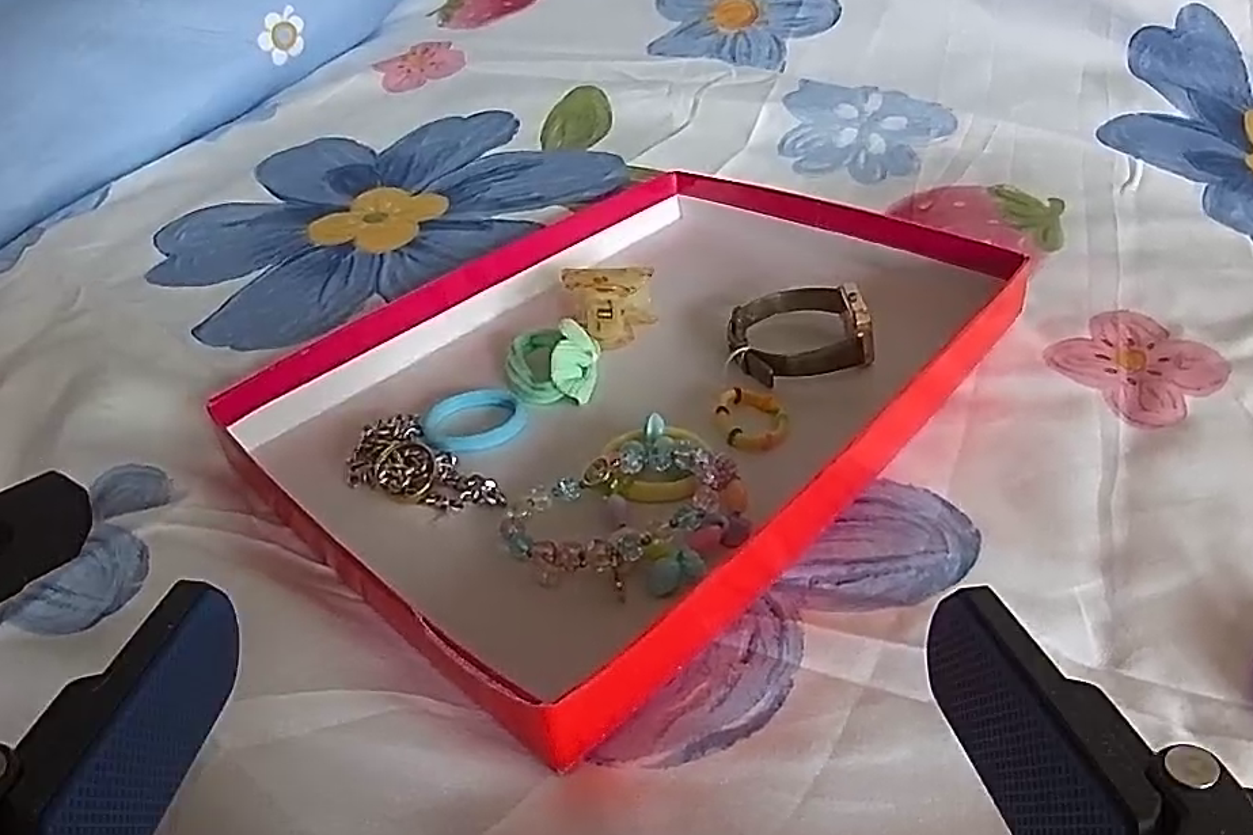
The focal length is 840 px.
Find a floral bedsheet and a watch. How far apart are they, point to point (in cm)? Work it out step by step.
Floral bedsheet: at (1158, 80), depth ≈ 45.3 cm
Watch: at (857, 350), depth ≈ 30.5 cm
Difference across the image ≈ 34.7 cm
Depth difference = 45.3 - 30.5 = 14.8 cm
Distance = √(difference across the image² + depth difference²) = √(34.7² + 14.8²) = 37.7 cm
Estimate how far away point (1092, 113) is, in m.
0.461
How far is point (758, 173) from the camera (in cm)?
48.3
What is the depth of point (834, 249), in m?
0.386
